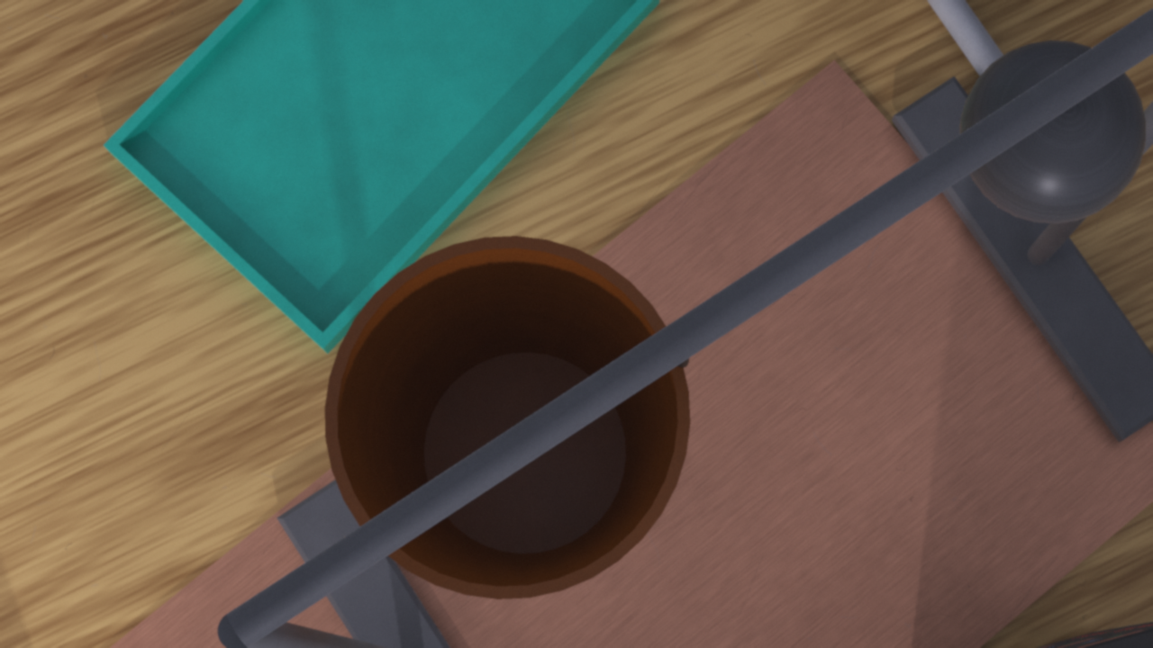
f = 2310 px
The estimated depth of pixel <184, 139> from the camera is 959 millimeters.
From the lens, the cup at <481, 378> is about 632 millimeters away.
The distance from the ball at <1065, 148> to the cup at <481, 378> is 173 millimeters.
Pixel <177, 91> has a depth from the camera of 957 millimeters.
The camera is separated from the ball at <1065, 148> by 552 millimeters.
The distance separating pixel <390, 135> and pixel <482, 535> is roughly 362 millimeters.
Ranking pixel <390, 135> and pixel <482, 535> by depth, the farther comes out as pixel <390, 135>.
